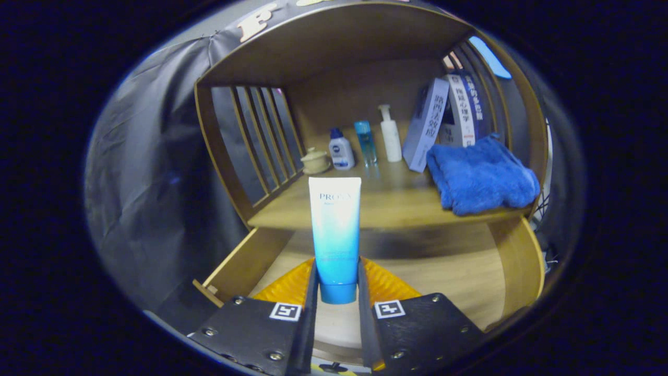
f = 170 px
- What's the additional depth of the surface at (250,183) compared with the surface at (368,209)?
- roughly 421 millimetres
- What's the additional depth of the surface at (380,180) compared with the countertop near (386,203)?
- roughly 94 millimetres
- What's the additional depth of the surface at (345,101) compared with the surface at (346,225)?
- roughly 345 millimetres
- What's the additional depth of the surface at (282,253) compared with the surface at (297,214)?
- roughly 80 millimetres
